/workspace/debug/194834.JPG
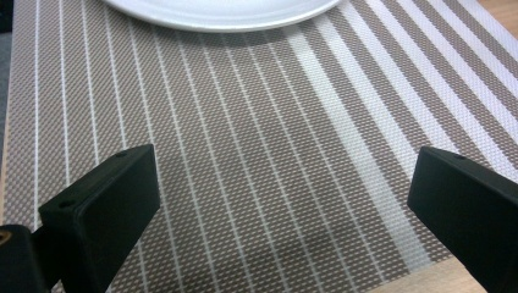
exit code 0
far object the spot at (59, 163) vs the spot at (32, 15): the spot at (32, 15)
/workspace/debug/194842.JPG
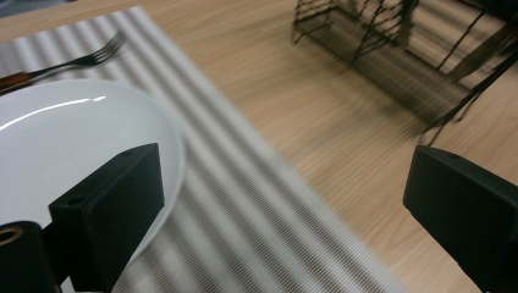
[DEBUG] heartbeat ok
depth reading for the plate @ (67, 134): 24.0 cm
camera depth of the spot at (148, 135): 24.2 cm
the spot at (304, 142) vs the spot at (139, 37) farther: the spot at (139, 37)
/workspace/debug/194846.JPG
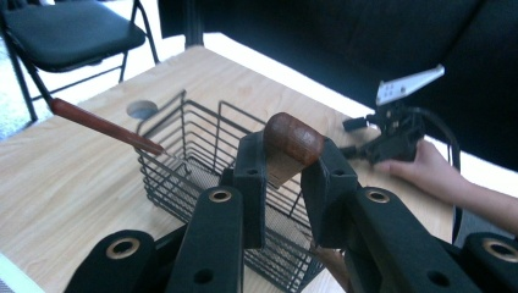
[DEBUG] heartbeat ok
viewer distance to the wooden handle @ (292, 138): 8.6 cm
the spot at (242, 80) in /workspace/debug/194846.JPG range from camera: 55.3 cm
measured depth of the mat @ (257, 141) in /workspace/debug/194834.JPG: 13.1 cm
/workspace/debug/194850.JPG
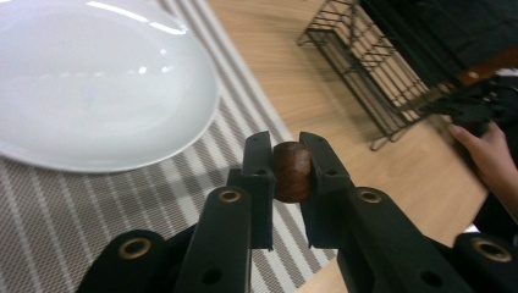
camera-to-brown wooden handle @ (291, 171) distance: 8.6 cm
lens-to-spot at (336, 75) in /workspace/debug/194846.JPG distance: 132.2 cm
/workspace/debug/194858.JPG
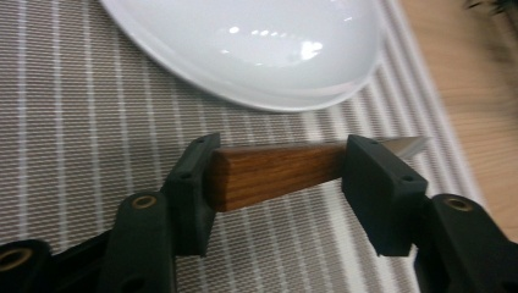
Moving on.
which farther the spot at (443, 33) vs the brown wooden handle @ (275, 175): the spot at (443, 33)
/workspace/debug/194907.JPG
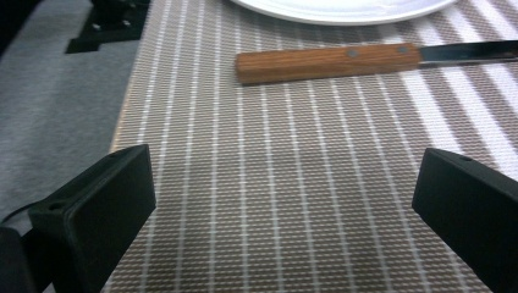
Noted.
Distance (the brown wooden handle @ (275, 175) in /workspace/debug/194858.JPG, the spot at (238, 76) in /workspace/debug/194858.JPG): 8.0 cm
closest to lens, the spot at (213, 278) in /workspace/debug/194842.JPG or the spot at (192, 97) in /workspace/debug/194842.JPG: the spot at (213, 278) in /workspace/debug/194842.JPG
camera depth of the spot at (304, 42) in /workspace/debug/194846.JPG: 132.1 cm
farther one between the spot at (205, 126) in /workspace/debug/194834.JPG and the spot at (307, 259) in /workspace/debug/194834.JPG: the spot at (205, 126) in /workspace/debug/194834.JPG
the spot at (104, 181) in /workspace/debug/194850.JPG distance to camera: 18.6 cm
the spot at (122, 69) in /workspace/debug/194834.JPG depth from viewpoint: 14.5 cm
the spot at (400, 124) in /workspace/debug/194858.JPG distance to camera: 20.4 cm
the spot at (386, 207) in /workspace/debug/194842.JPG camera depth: 22.7 cm
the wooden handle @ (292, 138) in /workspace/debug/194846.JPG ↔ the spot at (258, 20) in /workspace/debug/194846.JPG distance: 147.6 cm
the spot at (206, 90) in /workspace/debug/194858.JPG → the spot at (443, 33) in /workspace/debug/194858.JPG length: 28.0 cm
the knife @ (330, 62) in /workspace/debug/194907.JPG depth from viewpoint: 13.8 cm
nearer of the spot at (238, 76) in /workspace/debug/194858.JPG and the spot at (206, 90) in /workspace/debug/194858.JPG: the spot at (206, 90) in /workspace/debug/194858.JPG
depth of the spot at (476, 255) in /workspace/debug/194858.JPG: 5.3 cm
